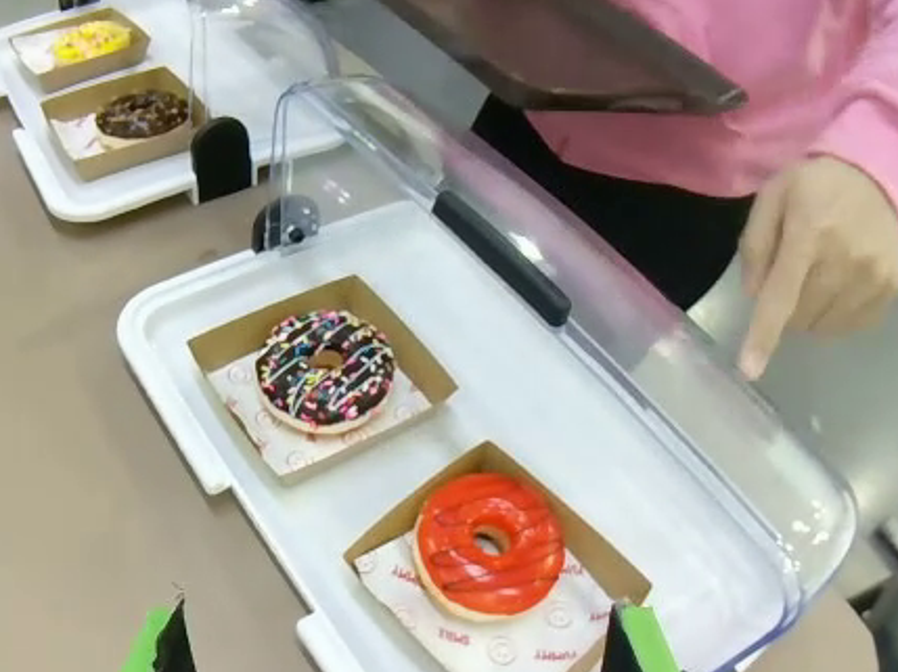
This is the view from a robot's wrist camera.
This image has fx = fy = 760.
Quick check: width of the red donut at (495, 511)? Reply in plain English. Looks like 0.089 m.
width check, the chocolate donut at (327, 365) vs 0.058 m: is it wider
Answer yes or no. yes
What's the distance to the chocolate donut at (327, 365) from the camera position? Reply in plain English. That's 0.526 m.
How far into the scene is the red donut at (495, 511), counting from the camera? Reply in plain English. Estimated at 0.451 m.
